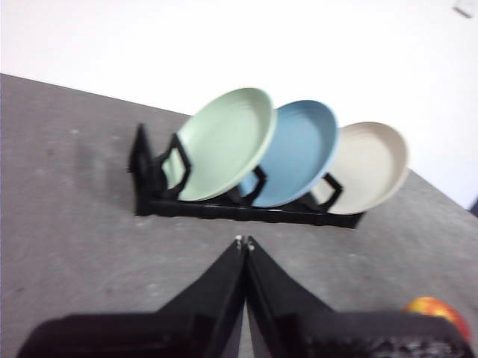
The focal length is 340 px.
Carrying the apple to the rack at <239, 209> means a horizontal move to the left in the frame.
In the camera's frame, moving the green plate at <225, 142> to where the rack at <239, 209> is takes 2.2 centimetres to the right, 10.2 centimetres down and 1.0 centimetres back.
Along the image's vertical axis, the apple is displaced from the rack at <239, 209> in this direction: down.
